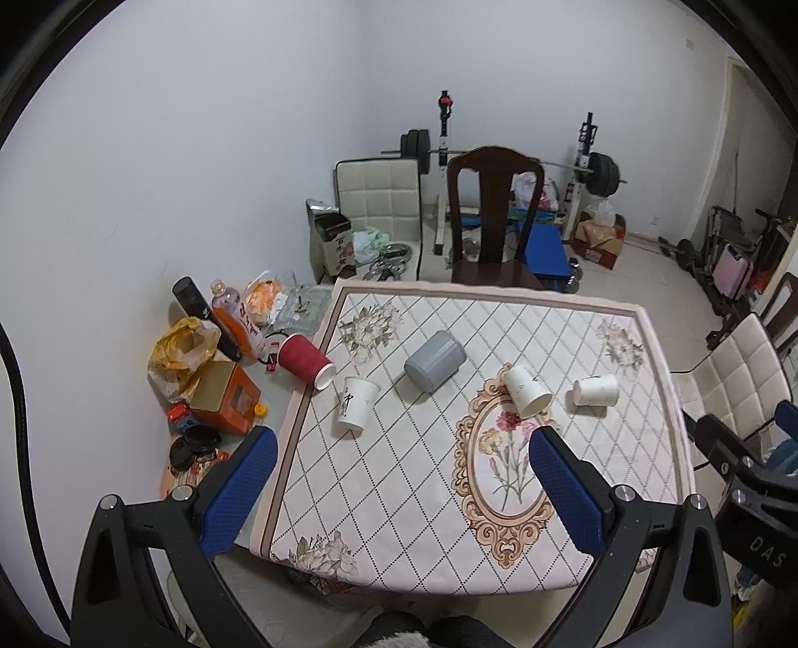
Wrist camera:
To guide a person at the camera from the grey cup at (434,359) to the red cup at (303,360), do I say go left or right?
left
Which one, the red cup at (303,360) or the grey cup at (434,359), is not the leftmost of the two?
the grey cup
